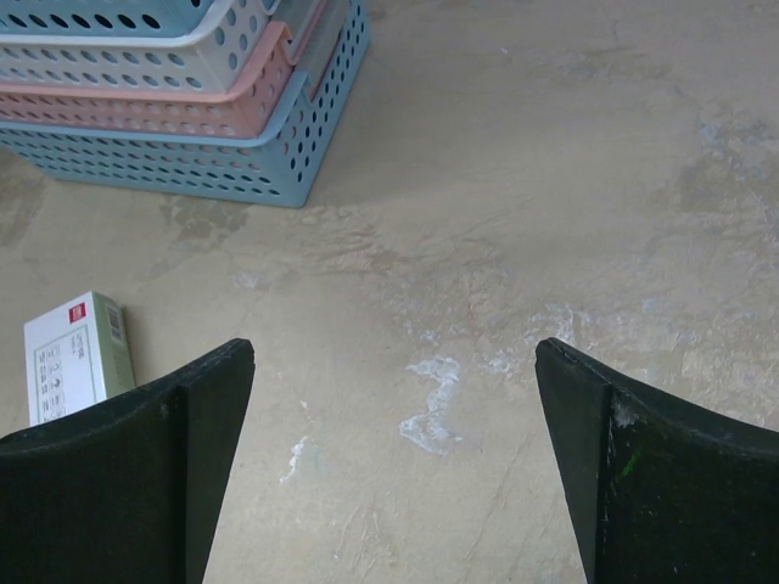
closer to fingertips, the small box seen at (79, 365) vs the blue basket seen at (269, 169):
blue basket
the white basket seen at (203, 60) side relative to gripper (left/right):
left
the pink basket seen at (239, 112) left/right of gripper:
left
